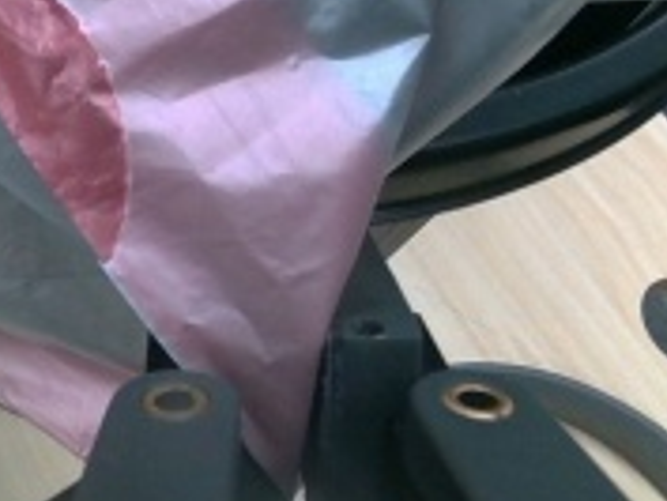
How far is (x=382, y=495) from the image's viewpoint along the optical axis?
8.5 centimetres

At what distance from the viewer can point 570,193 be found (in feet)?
1.54

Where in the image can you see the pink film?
(235, 178)

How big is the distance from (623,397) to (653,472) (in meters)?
0.04

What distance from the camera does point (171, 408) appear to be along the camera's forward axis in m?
0.07

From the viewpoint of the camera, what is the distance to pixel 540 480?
65mm

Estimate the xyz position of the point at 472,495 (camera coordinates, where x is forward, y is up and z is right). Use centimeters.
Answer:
(6.3, -1.8, 1.0)

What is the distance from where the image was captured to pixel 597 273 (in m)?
0.45

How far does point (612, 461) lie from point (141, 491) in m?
0.38

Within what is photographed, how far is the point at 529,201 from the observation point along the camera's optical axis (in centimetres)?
45.9

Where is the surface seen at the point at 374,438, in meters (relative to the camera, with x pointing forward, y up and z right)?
(0.084, -0.019, 0.004)

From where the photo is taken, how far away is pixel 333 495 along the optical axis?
3.35 inches

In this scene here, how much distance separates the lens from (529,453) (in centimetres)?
6.8
